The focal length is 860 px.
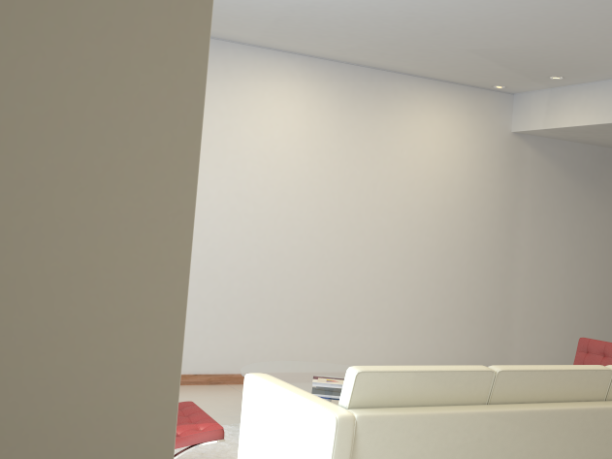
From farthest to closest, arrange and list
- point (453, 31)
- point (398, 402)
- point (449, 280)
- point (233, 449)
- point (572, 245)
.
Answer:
point (572, 245) → point (449, 280) → point (453, 31) → point (233, 449) → point (398, 402)

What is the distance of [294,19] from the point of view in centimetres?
694

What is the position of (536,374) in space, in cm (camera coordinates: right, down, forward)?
(113, 70, 423)

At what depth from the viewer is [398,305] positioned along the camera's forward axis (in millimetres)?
8931

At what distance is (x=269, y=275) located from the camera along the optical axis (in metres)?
8.23

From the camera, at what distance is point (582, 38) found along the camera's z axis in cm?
677

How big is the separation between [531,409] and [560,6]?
3.07 meters

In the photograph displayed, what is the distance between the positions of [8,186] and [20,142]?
0.08 m

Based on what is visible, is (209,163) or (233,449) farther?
(209,163)

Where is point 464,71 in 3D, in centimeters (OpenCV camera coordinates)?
(158, -158, 850)

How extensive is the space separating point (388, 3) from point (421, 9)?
268 mm

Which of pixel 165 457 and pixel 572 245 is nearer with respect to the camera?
pixel 165 457

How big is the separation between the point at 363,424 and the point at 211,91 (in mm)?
4806

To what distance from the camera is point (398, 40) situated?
24.2 ft

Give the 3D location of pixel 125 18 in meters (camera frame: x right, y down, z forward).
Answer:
(-0.34, -0.40, 1.62)

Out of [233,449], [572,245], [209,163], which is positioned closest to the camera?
[233,449]

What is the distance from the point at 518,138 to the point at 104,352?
8.52 meters

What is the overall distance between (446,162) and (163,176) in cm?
771

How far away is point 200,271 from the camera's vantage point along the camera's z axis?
7.91 m

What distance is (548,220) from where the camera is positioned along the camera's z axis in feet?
32.3

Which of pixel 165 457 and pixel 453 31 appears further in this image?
pixel 453 31

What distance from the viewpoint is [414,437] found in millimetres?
3860

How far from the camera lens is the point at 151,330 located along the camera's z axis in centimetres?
168
